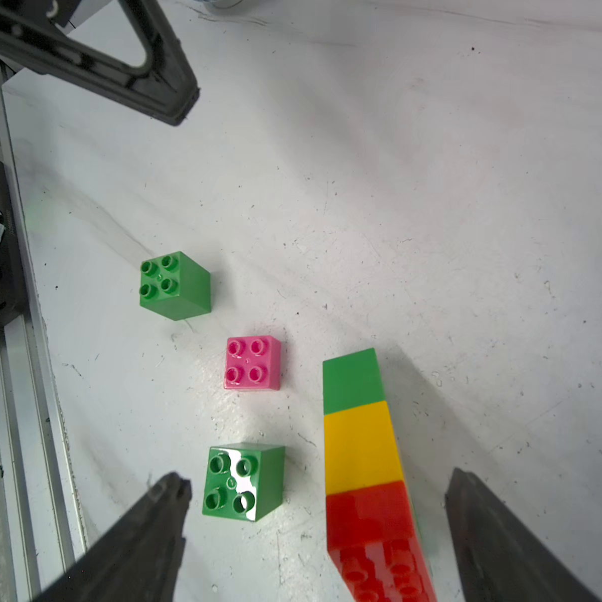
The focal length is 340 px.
> To pick up the small pink studded plastic cube at x=252, y=370, how wide is it across in centimeters?
3.5
> To pick up the small green studded plastic cube at x=246, y=467, how wide is it across in centimeters?
4.3
> Depth of the small green studded plastic cube at x=246, y=467 from the viewer in centimeters?
17.9
> Measure the small pink studded plastic cube at x=252, y=370 to the small green studded plastic cube at x=246, y=467, straight line. Measure in centimeters.
5.2
